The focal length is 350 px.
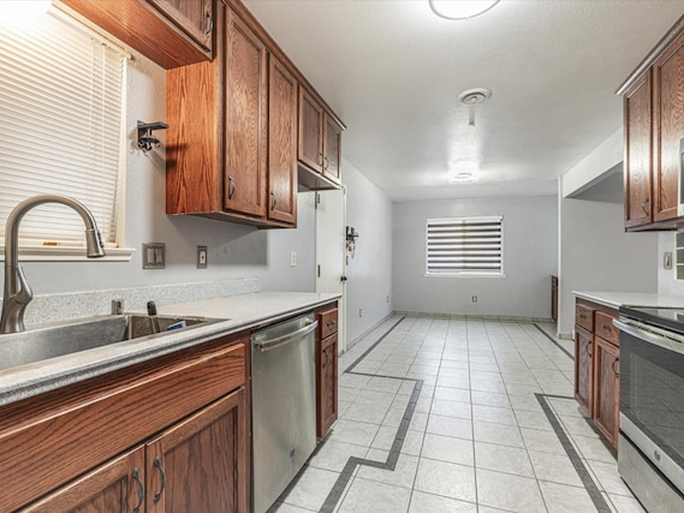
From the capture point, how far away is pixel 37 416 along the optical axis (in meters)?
0.69

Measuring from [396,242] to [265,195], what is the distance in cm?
530

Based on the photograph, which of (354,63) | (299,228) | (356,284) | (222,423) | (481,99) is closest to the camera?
(222,423)

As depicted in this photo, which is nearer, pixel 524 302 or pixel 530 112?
pixel 530 112

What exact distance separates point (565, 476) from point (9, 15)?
3014 millimetres

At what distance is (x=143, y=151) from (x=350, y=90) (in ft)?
4.67

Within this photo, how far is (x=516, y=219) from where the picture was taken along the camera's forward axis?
20.7 ft

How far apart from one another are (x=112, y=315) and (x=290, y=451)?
1.00m

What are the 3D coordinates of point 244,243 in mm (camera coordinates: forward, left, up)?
(2302, 639, 87)

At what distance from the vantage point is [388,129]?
3125mm

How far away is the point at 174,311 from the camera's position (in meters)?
1.50

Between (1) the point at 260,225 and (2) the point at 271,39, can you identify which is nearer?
(2) the point at 271,39

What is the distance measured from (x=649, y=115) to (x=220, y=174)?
8.00 ft

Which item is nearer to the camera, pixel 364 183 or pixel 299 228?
pixel 299 228

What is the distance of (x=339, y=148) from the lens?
115 inches

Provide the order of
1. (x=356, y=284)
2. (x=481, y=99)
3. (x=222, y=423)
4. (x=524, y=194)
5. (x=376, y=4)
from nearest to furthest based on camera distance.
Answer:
(x=222, y=423) → (x=376, y=4) → (x=481, y=99) → (x=356, y=284) → (x=524, y=194)

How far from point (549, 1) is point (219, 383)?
6.91 ft

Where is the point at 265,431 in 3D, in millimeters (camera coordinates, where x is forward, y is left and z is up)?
(1462, 321, -731)

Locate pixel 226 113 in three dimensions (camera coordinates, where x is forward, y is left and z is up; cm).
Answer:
(159, 52, 65)

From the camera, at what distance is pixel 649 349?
1.53m

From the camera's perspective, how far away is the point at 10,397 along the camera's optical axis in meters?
0.64

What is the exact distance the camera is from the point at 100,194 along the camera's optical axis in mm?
1462

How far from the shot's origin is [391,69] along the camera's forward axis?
2.13 meters
